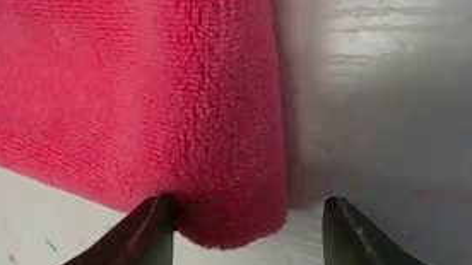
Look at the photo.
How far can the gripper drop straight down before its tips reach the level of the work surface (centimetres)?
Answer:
1.6
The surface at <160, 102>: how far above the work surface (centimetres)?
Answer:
1.8
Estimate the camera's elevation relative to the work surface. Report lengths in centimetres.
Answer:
11.8
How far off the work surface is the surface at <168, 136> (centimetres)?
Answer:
1.9
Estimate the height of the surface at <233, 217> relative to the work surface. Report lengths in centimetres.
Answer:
1.7
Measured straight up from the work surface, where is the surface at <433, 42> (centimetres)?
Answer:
0.0
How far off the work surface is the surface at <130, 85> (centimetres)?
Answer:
1.5
